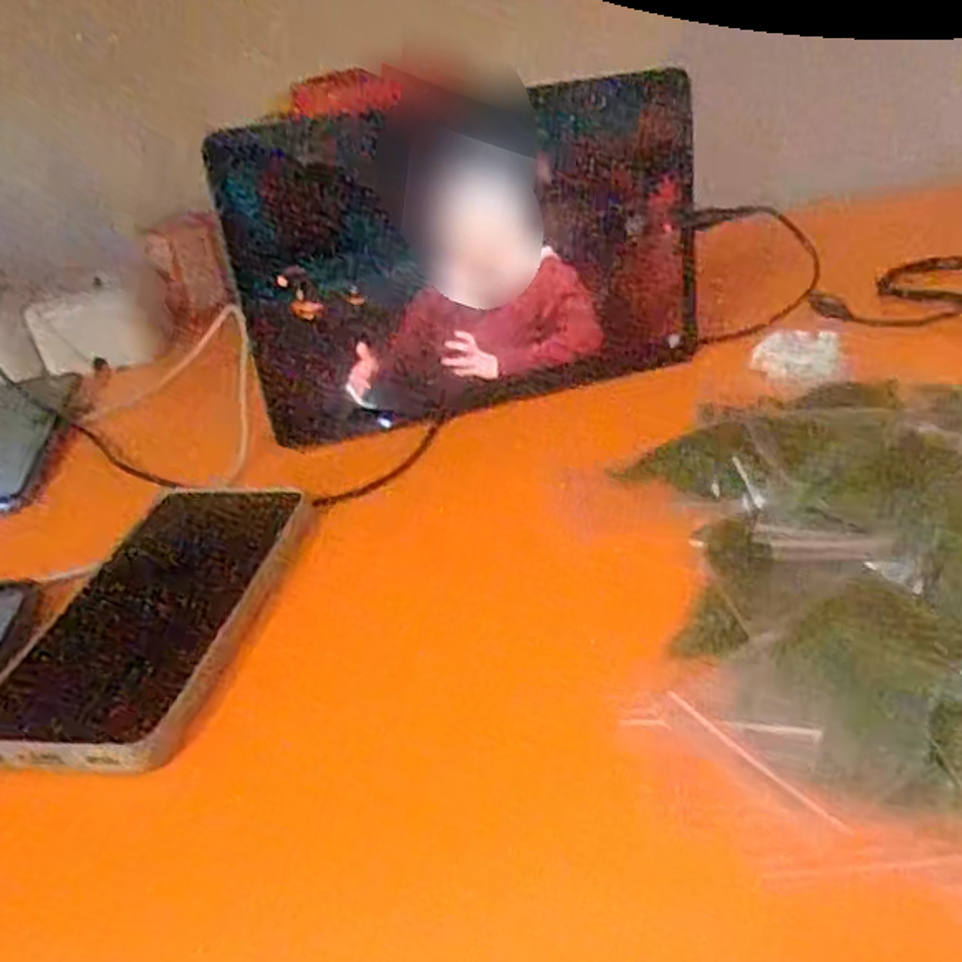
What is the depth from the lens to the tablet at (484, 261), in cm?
47.6
